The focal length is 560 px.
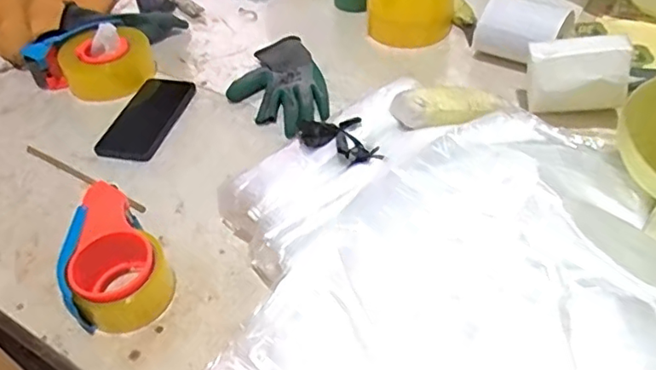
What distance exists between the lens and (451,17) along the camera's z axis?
90.4cm

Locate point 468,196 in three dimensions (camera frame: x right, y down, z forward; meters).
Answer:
(0.143, 0.012, 0.570)

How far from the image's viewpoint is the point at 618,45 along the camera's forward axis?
0.703m

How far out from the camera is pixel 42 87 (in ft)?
2.778

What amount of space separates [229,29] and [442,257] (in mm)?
617

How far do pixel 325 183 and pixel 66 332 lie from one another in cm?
29.6

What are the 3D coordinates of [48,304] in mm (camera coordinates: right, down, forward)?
(-286, 123, 574)

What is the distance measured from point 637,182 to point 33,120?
0.779m

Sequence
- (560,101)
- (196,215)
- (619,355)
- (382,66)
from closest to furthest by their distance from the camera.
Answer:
(619,355)
(196,215)
(560,101)
(382,66)

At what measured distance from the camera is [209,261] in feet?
1.976

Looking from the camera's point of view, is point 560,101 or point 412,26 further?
point 412,26

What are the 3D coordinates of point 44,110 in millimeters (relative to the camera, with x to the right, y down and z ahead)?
(-411, -108, 813)

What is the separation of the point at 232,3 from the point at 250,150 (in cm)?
40.1

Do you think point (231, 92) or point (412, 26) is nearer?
point (231, 92)

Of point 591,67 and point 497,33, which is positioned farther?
point 497,33

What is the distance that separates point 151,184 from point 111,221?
0.423 feet

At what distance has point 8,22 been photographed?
0.857 meters

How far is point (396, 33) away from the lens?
901mm

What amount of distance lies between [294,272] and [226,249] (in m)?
0.120

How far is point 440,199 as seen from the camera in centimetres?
56.9

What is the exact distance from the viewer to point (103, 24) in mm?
819

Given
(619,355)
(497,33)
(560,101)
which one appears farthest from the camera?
(497,33)

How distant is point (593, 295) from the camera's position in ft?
1.482
